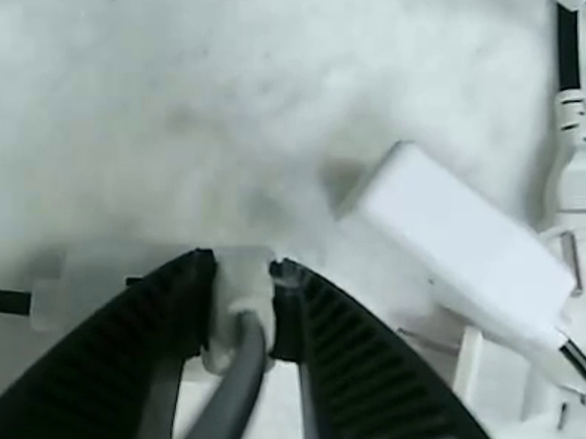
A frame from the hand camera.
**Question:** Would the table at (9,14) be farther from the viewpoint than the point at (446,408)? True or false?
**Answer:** True.

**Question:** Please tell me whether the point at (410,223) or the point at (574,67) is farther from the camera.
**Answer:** The point at (574,67).

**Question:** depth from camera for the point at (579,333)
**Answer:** About 174 mm.

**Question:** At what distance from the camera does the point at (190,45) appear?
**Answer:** About 180 mm.

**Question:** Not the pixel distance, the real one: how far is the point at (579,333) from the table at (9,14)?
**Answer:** About 170 mm.

